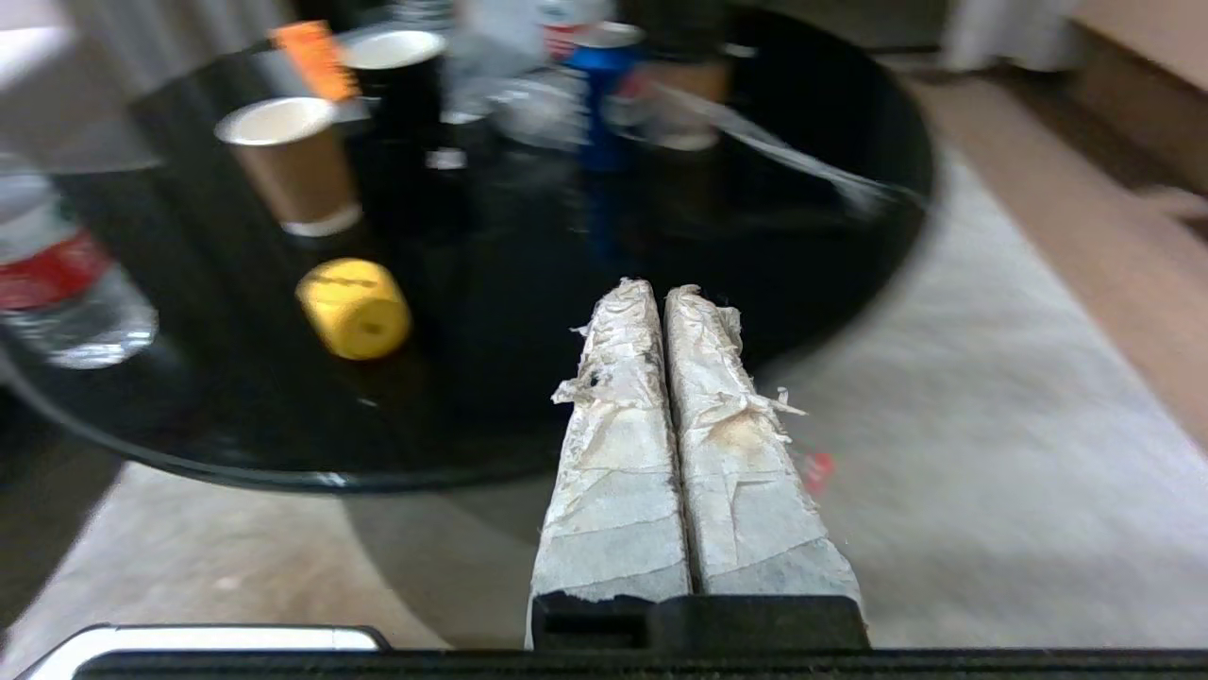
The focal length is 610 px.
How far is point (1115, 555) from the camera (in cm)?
71.8
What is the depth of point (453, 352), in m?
0.417
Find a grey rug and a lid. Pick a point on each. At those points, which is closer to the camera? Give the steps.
Grey rug: at (1016, 497), depth ~ 77.7 cm
Lid: at (614, 34), depth ~ 50.2 cm
Compare the depths: 50.2 < 77.7
Closer: lid
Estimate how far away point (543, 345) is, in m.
0.418
